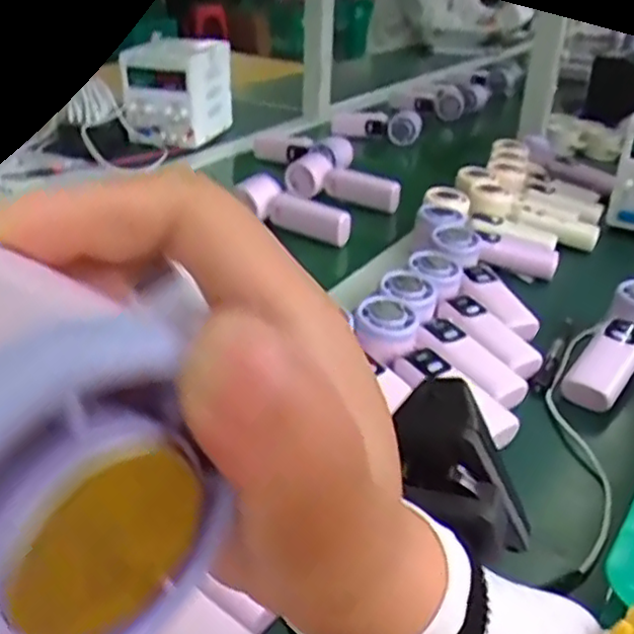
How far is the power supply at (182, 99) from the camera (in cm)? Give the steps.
Edges: (182, 38), (182, 149)
Actual size ≈ 19.7 cm
Apparent size = 149 - 38 = 111 px
Focal length ≈ 680 px
Depth = focal length · actual size / apparent size = 680 · 19.7 / 111 = 120.7 cm
